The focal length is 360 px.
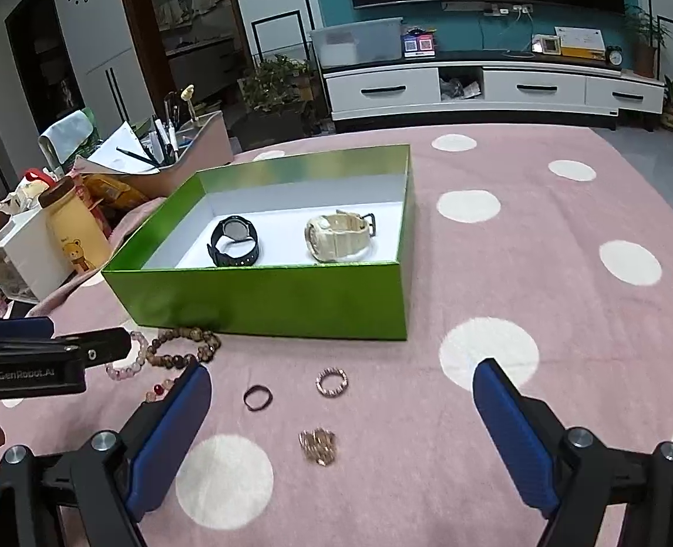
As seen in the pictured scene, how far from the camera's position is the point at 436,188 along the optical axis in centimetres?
43.0

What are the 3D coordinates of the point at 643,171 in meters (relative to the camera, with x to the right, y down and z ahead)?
(1.421, -0.464, 1.174)

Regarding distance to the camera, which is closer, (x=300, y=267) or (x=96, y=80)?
(x=300, y=267)

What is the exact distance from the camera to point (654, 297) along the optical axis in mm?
226

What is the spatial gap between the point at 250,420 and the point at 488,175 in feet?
1.31

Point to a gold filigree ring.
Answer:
(319, 446)

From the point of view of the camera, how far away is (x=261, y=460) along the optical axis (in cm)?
20.9

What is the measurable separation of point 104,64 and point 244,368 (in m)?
3.11

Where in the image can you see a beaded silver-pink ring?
[331,383]

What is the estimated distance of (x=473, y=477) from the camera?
17.4 cm

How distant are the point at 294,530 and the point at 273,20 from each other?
238.0cm

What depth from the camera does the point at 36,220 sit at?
0.40m

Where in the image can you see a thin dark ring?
(257, 397)

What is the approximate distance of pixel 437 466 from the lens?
0.19 meters

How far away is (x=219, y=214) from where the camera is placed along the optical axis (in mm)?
477

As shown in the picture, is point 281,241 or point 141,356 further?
point 281,241

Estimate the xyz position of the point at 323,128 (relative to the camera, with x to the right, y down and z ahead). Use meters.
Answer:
(-0.081, -0.859, 2.026)

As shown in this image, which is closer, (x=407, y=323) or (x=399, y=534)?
(x=399, y=534)

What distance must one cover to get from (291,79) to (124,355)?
2052 mm

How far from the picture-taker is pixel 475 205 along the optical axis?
38.3 centimetres
